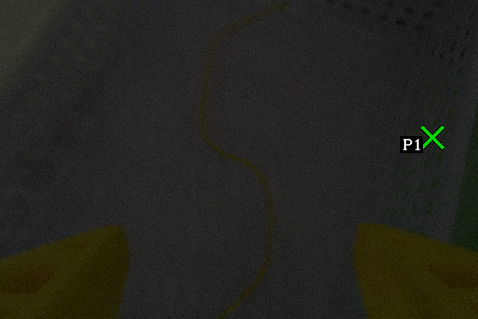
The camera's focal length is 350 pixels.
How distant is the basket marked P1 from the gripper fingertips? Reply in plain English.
From the end effector fingertips to the basket marked P1 it is 6.7 inches.
